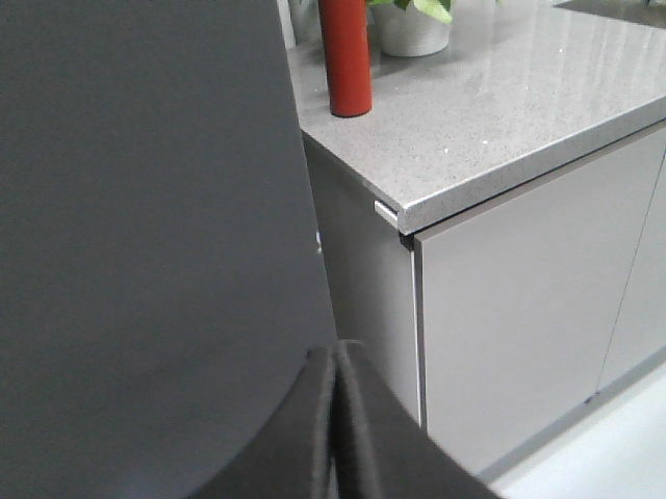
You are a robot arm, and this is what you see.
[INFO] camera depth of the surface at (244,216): 44 centimeters
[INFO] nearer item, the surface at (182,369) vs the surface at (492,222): the surface at (182,369)
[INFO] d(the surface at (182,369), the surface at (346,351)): 40 centimeters
